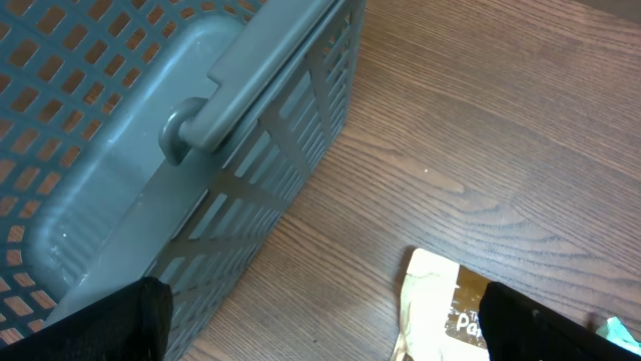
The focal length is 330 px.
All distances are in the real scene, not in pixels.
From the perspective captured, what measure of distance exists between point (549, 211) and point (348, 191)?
0.684 feet

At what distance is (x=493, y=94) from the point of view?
0.364m

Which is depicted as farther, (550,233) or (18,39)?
(550,233)

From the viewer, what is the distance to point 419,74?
0.379 metres

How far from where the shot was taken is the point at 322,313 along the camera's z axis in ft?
1.117

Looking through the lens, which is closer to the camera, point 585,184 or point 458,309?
point 458,309

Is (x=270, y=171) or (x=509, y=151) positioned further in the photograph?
(x=509, y=151)

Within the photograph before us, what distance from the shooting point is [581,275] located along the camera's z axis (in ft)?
1.040

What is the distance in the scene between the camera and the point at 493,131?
355 mm

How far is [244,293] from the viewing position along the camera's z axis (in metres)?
0.354

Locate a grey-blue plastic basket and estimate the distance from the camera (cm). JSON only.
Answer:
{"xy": [150, 119], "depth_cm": 38.5}

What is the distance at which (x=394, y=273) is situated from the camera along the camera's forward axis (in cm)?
33.9

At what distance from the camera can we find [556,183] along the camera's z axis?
1.105ft

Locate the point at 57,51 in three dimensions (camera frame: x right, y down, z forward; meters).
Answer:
(-0.235, -0.115, 0.286)

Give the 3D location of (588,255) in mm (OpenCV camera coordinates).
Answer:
(265, 74, 320)

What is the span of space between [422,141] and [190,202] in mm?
298

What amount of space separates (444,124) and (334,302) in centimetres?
22.8

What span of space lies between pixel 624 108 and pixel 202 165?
1.426 feet
